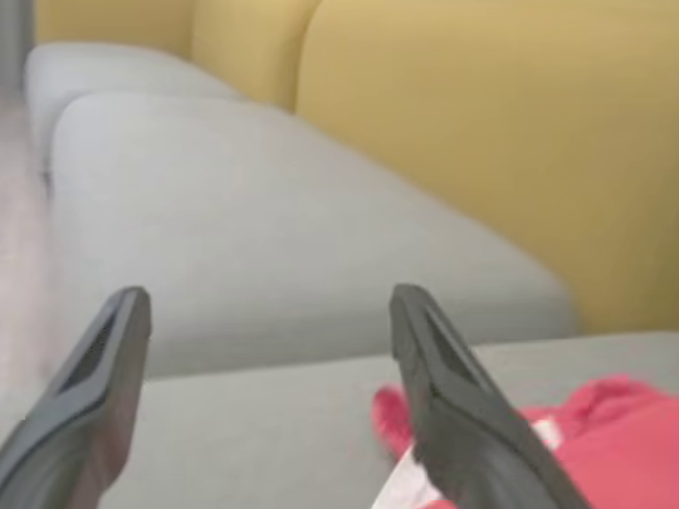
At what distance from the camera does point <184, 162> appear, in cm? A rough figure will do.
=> Roughly 89 centimeters.
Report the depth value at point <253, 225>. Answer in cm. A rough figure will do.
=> Point <253, 225> sits about 69 centimeters away.
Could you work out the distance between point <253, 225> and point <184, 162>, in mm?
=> It's about 259 millimeters.
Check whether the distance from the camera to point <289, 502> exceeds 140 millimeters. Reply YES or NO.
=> YES
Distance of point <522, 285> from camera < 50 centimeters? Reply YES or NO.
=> NO
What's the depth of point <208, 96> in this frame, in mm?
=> I'd say 1537 millimeters.
